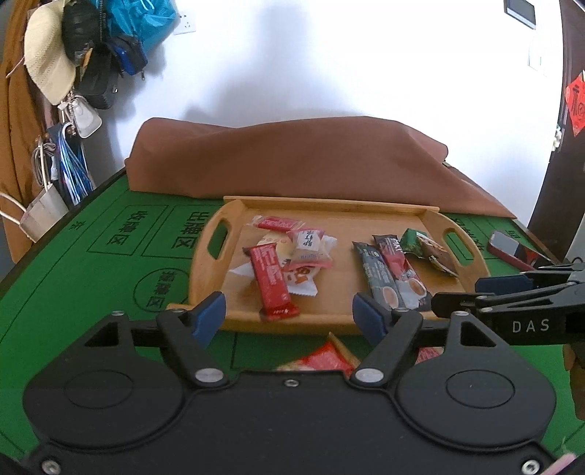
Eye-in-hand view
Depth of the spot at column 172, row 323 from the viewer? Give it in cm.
8.5 cm
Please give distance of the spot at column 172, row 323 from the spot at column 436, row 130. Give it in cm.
108.8 cm
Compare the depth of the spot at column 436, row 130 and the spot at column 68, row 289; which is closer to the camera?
The spot at column 68, row 289
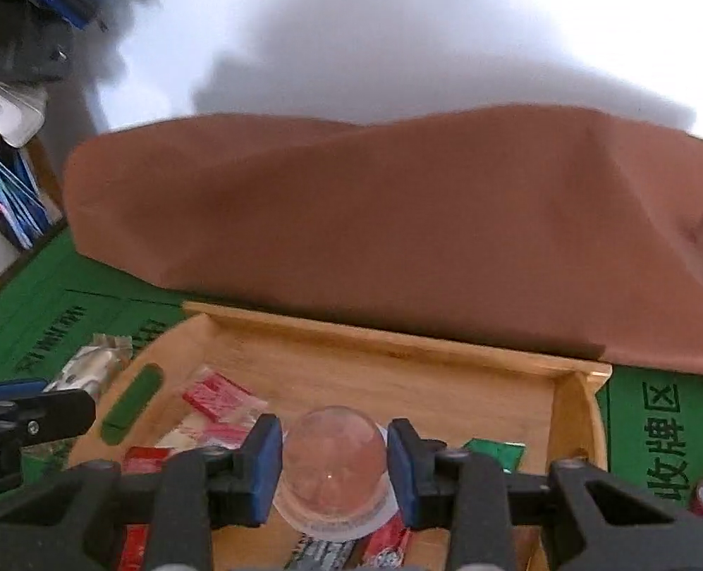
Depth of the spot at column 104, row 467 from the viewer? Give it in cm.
8.1 cm
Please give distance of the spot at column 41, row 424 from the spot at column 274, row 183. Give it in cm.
38.0 cm
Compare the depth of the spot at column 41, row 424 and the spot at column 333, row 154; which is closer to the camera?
The spot at column 41, row 424
